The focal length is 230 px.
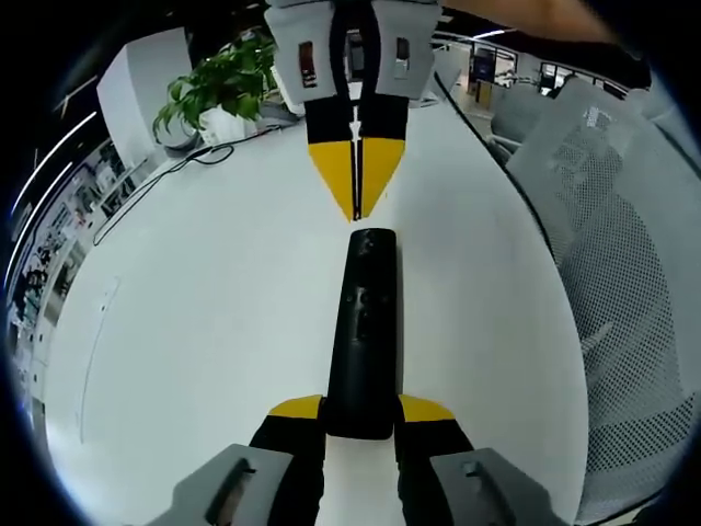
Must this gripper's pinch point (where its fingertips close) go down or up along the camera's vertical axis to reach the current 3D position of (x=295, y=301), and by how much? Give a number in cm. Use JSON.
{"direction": "up", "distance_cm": 3.4}

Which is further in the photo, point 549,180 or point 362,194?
point 549,180

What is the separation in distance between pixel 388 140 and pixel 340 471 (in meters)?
0.186

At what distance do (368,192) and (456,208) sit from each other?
5.50 inches

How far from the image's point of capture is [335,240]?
0.206m

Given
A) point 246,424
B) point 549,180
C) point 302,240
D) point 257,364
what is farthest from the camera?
point 549,180

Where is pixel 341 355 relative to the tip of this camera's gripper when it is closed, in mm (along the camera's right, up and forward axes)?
(-10, 5, 10)

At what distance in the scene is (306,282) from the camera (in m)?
0.183

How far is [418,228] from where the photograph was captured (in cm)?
20.7

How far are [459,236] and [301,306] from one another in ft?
0.495

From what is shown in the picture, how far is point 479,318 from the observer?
152mm

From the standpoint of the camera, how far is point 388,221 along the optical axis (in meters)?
0.215

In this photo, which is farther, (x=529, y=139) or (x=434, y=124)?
(x=434, y=124)

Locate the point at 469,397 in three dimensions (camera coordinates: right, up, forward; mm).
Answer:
(67, -74, 121)

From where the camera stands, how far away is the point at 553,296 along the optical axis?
5.98 inches

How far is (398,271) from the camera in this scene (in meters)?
0.181

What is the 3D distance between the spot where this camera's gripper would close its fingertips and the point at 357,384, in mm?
8

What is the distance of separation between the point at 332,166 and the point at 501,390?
16.9 centimetres

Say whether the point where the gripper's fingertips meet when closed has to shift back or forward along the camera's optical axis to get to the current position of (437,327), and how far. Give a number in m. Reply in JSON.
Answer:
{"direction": "forward", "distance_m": 0.028}

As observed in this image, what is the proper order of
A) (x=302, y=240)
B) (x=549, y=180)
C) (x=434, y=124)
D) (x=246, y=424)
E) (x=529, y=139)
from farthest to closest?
(x=434, y=124)
(x=529, y=139)
(x=549, y=180)
(x=302, y=240)
(x=246, y=424)

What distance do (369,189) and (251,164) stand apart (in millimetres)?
336

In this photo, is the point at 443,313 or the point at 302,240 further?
the point at 302,240

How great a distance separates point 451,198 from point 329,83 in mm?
189

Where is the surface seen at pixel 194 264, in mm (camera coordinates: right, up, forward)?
(-189, 18, 210)

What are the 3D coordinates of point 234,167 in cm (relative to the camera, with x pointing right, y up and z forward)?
(-24.1, 21.4, 35.0)

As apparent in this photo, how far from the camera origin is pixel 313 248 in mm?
204

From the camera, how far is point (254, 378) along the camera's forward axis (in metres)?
0.139
